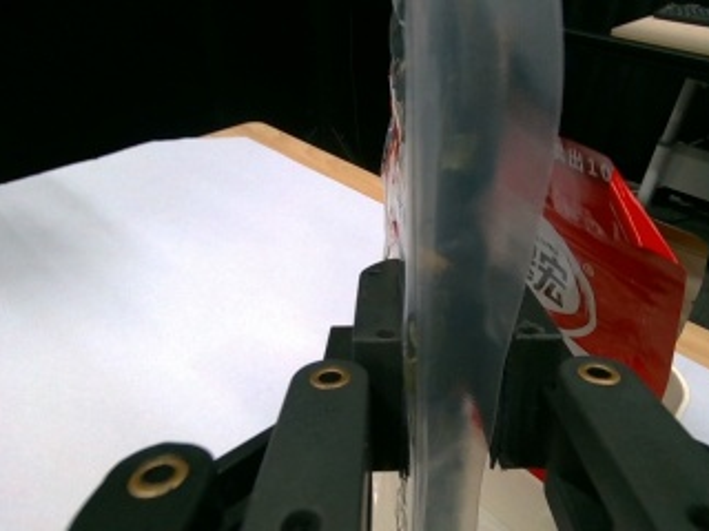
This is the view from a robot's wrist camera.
Operator: Please compare the bag seen at <475, 175> and the spot at <486, 448> and say which is nearer to the camera.
Robot: The bag seen at <475, 175>.
Operator: Does the spot at <481, 399> sit beyond the 0.1 meters mark from the camera? (yes/no)
Robot: No.
Operator: hey which is further back, the spot at <685, 67> or the spot at <340, 428>
Robot: The spot at <685, 67>.
Operator: For this image, is the camera closer to the spot at <619, 271> or not, when compared with the spot at <351, 63>? (yes/no)
Robot: Yes.
Operator: How far from the spot at <107, 186> is the bag seen at <475, 175> in m?
Robot: Approximately 0.620 meters.
Operator: What's the depth to the spot at <107, 186> in m?
Robot: Approximately 0.591 meters.
